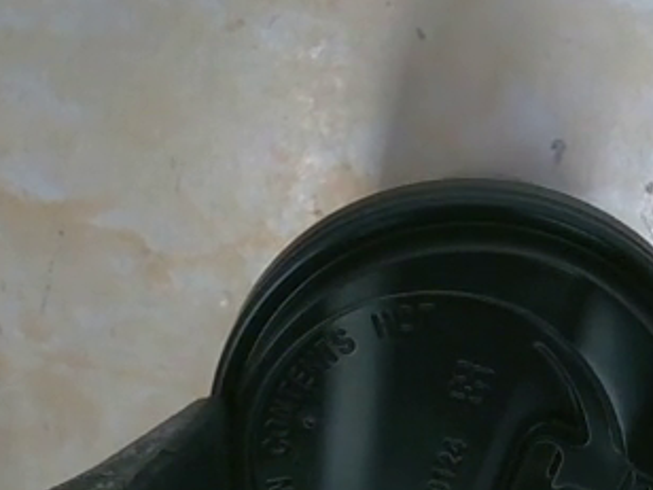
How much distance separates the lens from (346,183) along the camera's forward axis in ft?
0.789

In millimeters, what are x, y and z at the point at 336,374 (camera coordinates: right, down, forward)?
(2, 20, 142)

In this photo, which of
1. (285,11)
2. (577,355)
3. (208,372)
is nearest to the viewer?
(577,355)

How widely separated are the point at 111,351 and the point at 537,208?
15.7cm

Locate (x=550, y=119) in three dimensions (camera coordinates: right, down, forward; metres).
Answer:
(0.057, -0.032, 0.227)

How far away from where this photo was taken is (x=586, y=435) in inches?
5.33

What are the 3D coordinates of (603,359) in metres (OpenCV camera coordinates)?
(0.042, 0.017, 0.134)

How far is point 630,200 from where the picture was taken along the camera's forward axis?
0.751ft

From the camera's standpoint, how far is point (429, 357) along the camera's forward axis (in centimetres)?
13.9

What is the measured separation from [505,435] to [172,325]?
0.453ft

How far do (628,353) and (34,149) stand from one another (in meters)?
0.172

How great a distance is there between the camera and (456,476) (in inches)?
5.55

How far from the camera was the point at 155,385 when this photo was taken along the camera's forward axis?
0.866 ft

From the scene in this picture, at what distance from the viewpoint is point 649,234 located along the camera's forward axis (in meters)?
0.230

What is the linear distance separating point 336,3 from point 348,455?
12.5 centimetres

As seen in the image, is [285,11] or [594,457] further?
[285,11]

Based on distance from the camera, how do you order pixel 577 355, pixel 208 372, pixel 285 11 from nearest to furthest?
pixel 577 355
pixel 285 11
pixel 208 372

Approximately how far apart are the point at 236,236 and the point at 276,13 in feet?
0.189

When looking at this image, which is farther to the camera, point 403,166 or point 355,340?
point 403,166

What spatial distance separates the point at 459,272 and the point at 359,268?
0.049 ft

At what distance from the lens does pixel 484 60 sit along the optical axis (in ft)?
0.744

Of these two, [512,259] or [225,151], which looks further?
[225,151]

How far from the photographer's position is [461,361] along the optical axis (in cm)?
13.8
